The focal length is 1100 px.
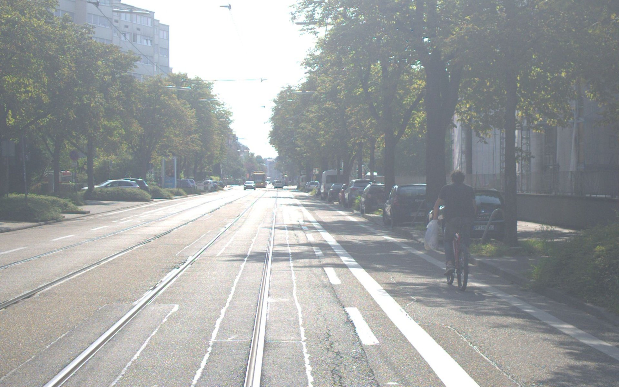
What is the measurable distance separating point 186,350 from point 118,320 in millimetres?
2169

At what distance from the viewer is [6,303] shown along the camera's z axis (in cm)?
1330

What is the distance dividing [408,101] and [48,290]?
115 feet

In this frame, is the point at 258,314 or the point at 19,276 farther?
the point at 19,276

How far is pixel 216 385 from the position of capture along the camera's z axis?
8.17m

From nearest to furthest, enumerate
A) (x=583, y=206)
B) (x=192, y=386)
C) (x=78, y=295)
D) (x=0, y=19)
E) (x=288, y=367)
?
(x=192, y=386) < (x=288, y=367) < (x=78, y=295) < (x=583, y=206) < (x=0, y=19)

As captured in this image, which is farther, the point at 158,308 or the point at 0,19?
the point at 0,19

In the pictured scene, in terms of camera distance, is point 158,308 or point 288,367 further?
point 158,308

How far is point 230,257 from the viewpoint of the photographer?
21.2 metres

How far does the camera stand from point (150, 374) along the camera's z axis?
8.60 meters

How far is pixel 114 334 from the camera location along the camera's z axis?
10.9 m

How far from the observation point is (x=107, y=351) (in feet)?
32.6

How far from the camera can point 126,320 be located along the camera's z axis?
11.8 meters

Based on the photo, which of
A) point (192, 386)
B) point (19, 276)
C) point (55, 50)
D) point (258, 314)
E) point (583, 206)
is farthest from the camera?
point (55, 50)

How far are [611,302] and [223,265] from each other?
7.97m

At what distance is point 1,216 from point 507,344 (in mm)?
33474

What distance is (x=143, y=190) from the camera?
75.1 metres

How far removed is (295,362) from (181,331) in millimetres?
2204

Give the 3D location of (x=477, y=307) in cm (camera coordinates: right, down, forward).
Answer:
(211, 145, 1365)

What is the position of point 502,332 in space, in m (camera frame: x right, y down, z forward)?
(2.04, 1.48, 11.53)

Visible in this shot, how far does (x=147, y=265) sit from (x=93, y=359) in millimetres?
9995

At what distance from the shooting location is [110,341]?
10287 mm

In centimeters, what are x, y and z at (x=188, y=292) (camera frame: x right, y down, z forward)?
(-160, 136, 1478)
